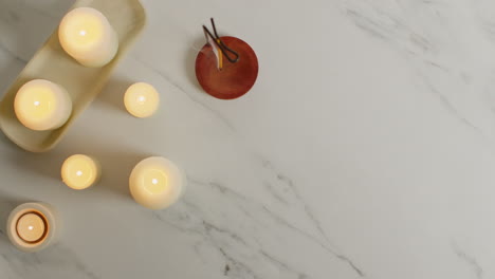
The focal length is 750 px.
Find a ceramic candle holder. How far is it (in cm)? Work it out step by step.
Pixel: (33, 226)
Edges: (7, 236), (57, 219)
Size in pixels = sqrt((57 - 7)**2 + (236 - 219)**2) = 53 px
True size ~ 7.0 cm
Distance = focal length * true size / size in pixels = 750 * 7.0 / 53 = 99.1 cm
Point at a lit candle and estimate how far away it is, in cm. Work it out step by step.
Pixel: (88, 37)
Edges: (66, 15), (110, 60)
Size in pixels = sqrt((110 - 66)**2 + (60 - 15)**2) = 63 px
True size ~ 8.3 cm
Distance = focal length * true size / size in pixels = 750 * 8.3 / 63 = 98.8 cm
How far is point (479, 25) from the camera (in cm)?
108.8
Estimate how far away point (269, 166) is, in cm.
105.3
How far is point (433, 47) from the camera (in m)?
1.08
